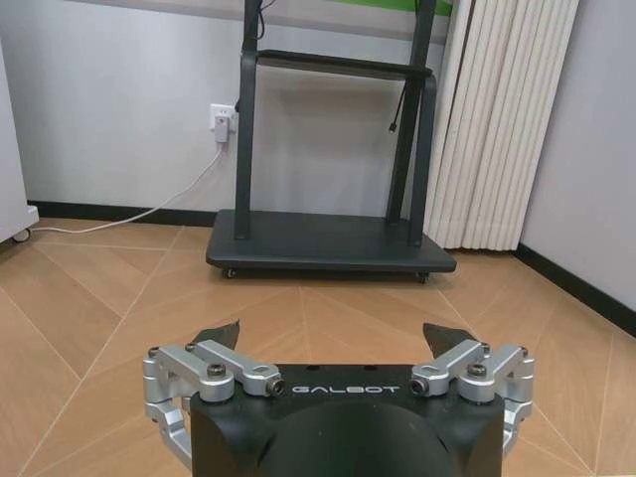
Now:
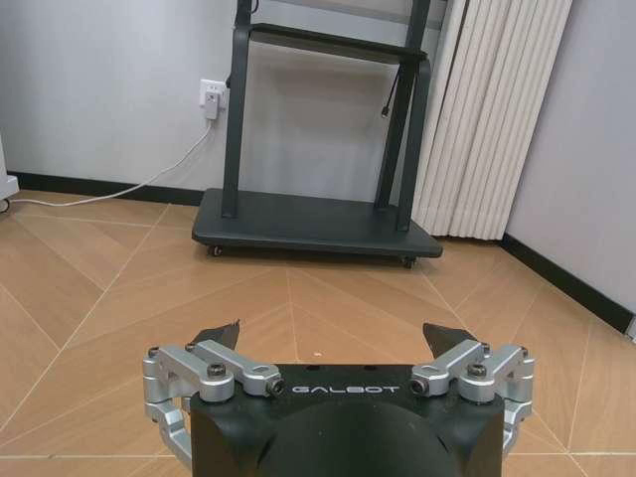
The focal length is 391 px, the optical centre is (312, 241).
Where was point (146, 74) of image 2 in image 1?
[158, 101]
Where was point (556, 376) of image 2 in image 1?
[578, 393]
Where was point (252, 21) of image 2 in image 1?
[259, 47]
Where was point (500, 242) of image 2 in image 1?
[514, 253]
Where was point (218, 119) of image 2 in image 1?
[228, 142]
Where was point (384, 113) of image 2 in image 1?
[391, 129]
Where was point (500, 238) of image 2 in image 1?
[514, 248]
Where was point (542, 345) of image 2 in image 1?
[563, 361]
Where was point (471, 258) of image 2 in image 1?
[486, 271]
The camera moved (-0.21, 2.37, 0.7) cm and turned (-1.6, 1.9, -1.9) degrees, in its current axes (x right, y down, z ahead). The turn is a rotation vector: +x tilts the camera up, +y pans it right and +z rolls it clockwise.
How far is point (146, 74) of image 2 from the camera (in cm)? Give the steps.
In image 1: (158, 101)
Lens distortion: small
With the camera's turn undone = (158, 101) rotated by (1.6, -1.9, 1.9) degrees = (146, 81)
Parallax in y = 81 - 74 = 7 px, too small to triangulate
Depth ≈ 124.9 cm
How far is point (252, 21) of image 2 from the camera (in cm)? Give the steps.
In image 1: (259, 47)
Lens distortion: small
With the camera's turn undone = (259, 47) rotated by (1.6, -1.9, 1.9) degrees = (252, 30)
Parallax in y = 30 - 21 = 9 px, too small to triangulate
Depth ≈ 122.2 cm
